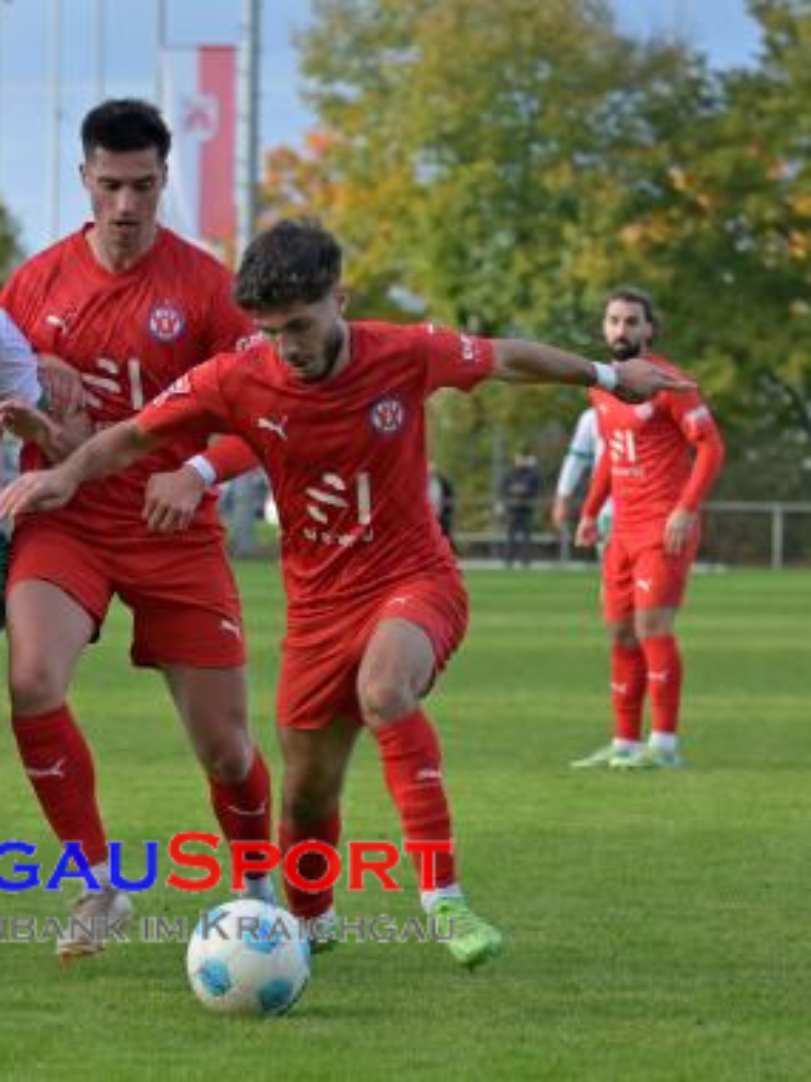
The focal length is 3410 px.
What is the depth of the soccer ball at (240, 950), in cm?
832.0
